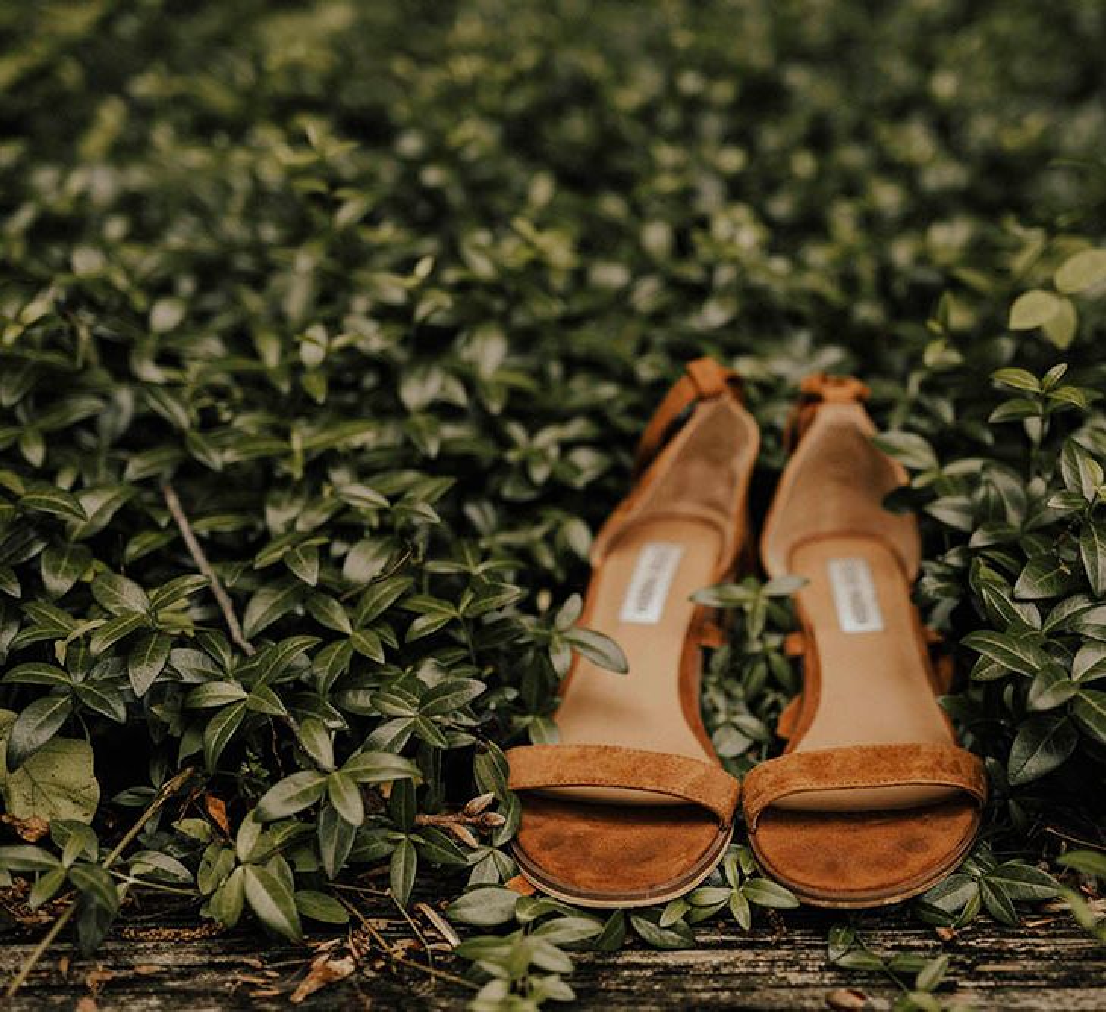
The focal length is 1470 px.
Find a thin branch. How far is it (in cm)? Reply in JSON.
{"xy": [207, 569], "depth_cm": 59.7}
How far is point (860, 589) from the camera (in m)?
0.635
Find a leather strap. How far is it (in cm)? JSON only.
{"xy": [862, 773], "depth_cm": 52.2}
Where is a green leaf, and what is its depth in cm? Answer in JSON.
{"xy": [1009, 650], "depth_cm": 52.4}
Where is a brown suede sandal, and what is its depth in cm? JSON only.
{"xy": [648, 718], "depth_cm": 58.7}
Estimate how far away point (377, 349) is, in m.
0.660
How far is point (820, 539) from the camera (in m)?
0.668
